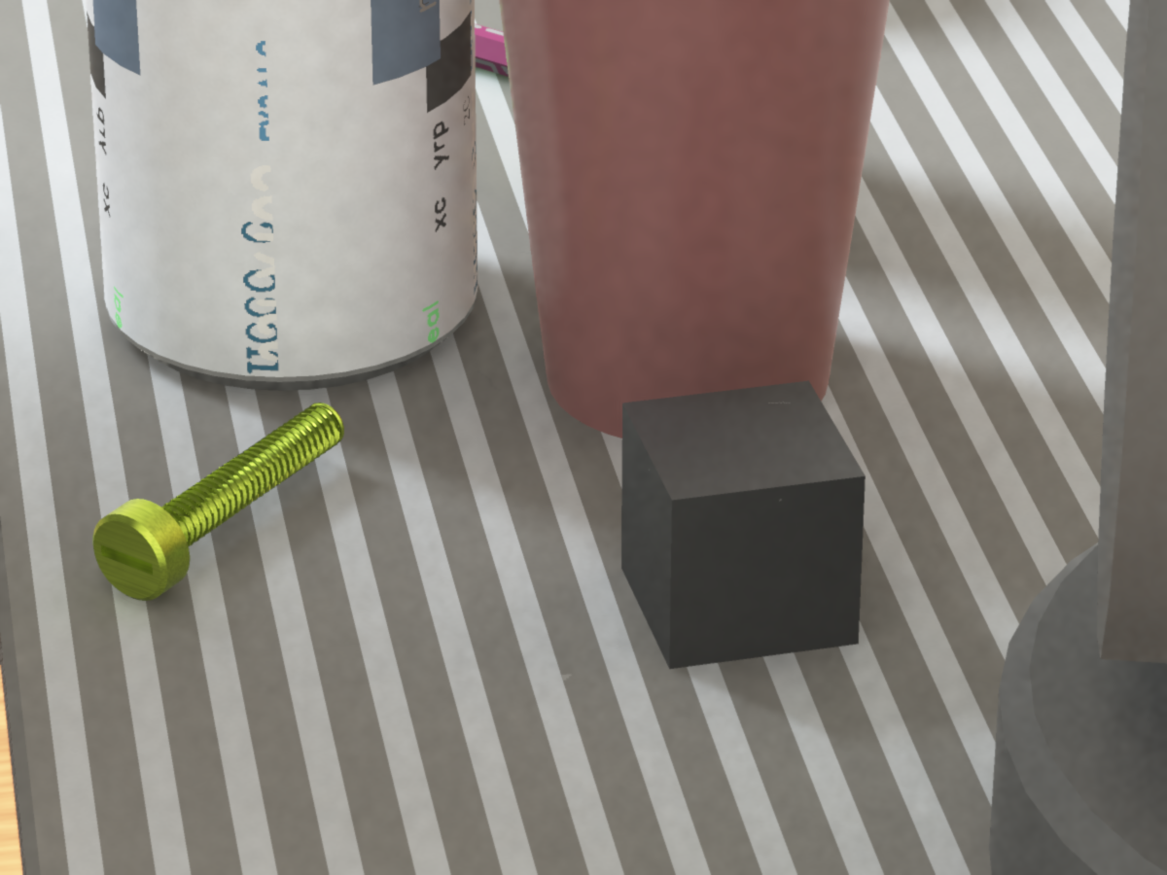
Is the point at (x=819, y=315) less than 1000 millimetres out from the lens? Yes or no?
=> Yes
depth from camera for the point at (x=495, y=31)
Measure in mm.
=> 830 millimetres
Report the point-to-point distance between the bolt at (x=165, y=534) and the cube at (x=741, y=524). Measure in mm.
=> 92 millimetres
